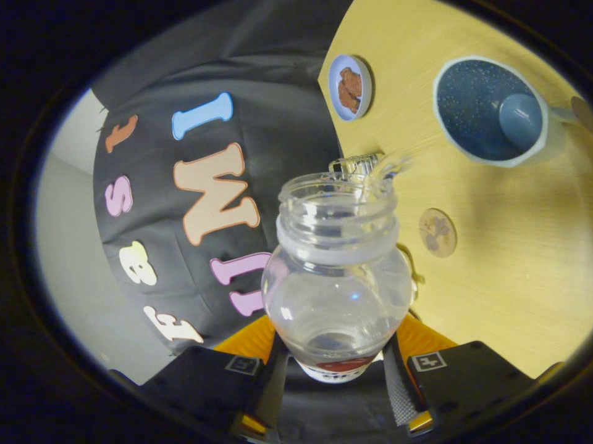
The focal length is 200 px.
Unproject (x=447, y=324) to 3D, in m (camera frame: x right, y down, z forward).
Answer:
(0.258, 0.214, 0.240)

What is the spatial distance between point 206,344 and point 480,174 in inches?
49.40

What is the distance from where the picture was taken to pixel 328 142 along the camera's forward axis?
0.674m

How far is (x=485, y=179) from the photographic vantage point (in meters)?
0.141

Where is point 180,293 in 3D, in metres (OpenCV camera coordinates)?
(-0.545, 0.350, 0.755)

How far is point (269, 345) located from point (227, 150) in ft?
2.455

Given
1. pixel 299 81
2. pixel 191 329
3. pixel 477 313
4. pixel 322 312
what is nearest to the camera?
pixel 322 312

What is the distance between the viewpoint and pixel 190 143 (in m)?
0.679

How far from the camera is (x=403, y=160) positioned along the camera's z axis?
0.297 metres

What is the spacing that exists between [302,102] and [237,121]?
257 mm

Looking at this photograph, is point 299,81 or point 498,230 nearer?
point 498,230

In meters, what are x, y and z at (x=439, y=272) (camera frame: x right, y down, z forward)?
(0.229, 0.095, 0.260)

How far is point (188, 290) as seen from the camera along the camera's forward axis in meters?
0.752

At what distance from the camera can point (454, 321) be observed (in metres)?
0.218

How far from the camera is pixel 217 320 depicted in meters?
0.776

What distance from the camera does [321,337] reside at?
0.233ft

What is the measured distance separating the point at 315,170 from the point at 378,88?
43.2 cm

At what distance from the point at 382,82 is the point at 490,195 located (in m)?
0.290

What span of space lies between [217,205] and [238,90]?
0.545 metres

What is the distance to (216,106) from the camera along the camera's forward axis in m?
0.653

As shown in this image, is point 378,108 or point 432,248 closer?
point 432,248

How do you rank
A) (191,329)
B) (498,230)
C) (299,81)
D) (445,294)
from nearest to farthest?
(498,230)
(445,294)
(299,81)
(191,329)
